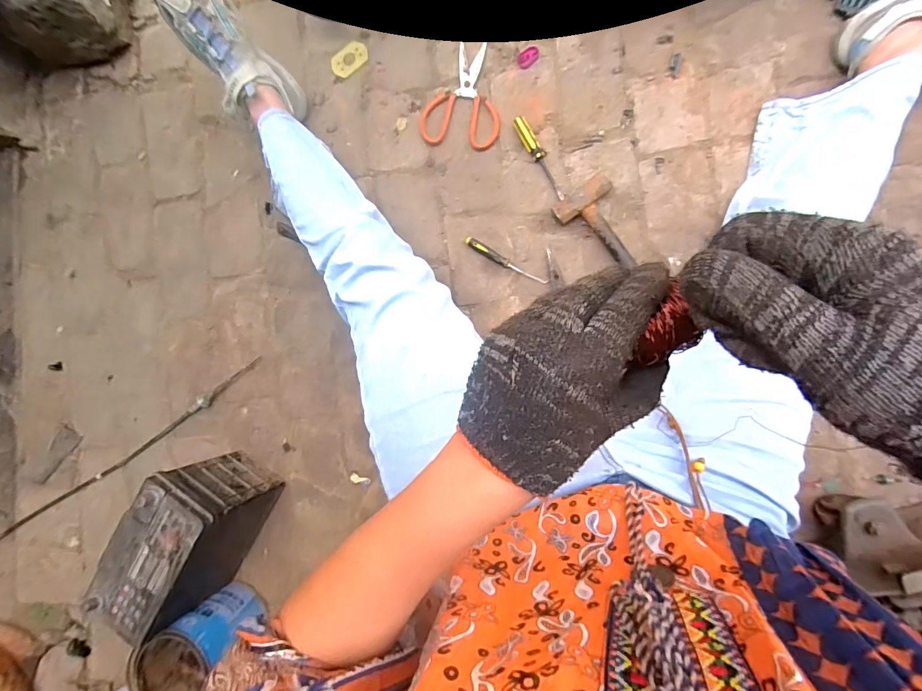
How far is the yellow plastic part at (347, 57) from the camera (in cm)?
80.8
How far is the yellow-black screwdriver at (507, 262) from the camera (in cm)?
76.2
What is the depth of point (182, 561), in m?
0.678
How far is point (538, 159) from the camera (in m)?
0.740
